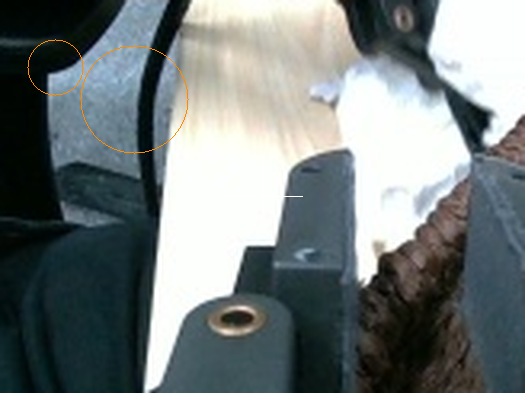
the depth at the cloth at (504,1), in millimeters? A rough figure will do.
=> 168
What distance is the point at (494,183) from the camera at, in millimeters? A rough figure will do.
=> 90
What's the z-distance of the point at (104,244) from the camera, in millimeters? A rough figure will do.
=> 370
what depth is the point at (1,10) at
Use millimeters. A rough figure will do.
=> 330
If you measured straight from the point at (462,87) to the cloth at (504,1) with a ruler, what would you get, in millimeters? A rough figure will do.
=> 24
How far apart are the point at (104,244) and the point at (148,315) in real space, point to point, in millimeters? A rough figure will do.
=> 54
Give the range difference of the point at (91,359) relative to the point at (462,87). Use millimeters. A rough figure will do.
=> 146
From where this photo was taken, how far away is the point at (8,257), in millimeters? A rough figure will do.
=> 363
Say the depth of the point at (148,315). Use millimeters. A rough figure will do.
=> 335
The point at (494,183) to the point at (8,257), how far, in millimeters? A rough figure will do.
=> 316
